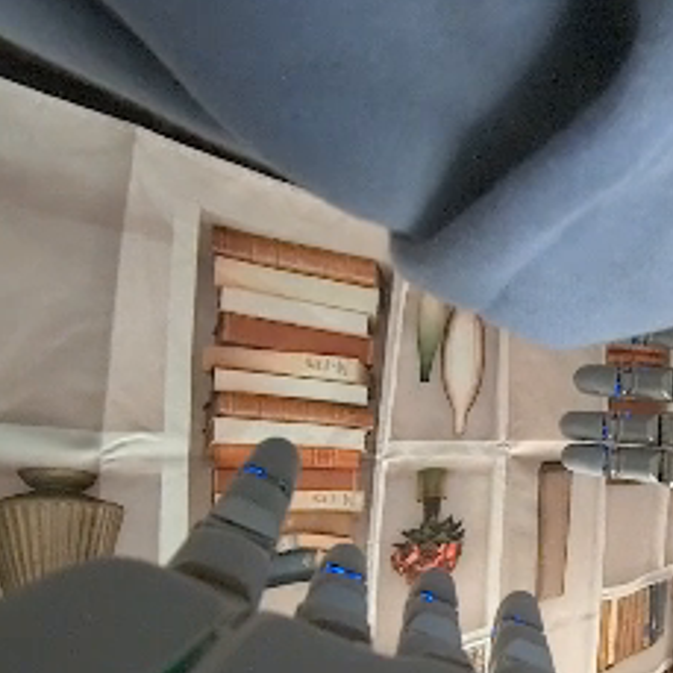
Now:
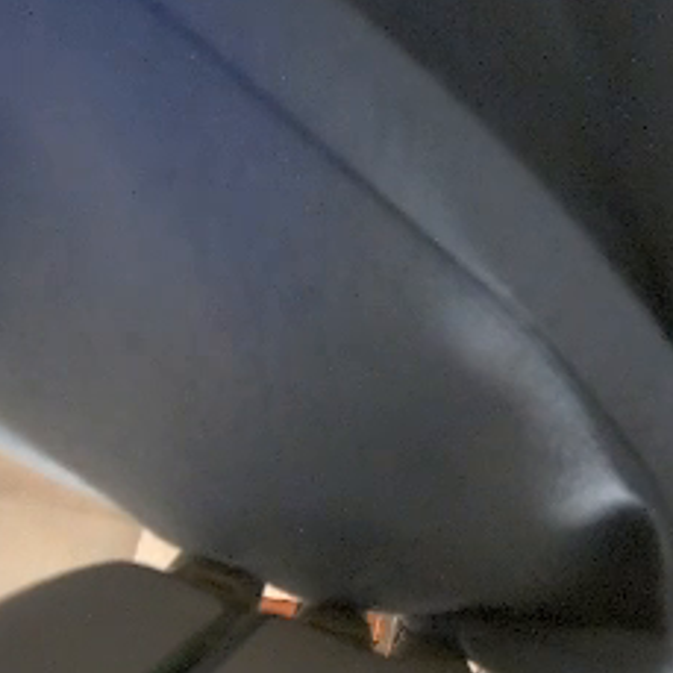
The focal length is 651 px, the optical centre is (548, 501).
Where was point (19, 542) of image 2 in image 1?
out of view
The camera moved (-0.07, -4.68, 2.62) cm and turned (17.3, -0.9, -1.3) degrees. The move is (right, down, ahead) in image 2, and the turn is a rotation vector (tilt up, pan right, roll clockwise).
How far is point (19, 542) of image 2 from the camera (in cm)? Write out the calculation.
In image 1: out of view, so can't triangulate
Depth ≈ 37.9 cm
